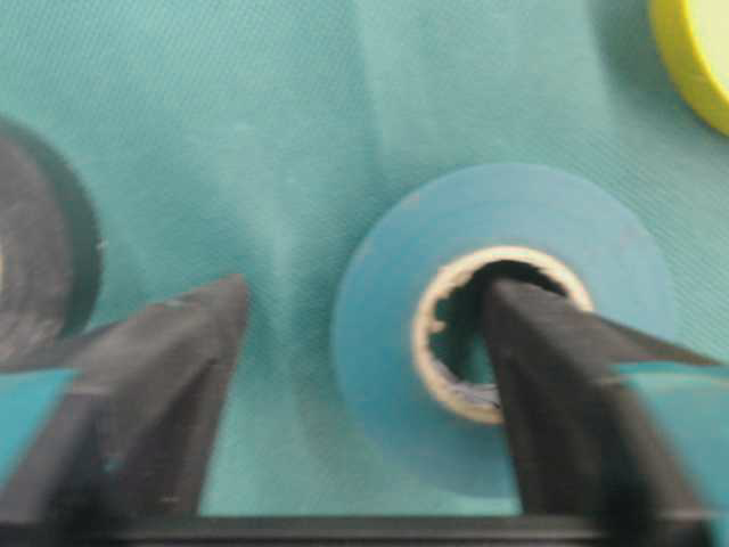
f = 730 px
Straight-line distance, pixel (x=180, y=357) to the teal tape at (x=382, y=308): 4.8 centimetres.
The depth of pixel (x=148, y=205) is 16.1 centimetres.
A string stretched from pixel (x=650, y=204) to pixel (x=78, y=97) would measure 12.8 centimetres.
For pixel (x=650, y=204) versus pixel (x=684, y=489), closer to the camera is pixel (x=684, y=489).
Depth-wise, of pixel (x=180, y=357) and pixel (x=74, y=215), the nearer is pixel (x=180, y=357).
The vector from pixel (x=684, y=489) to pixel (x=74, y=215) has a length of 12.3 centimetres.
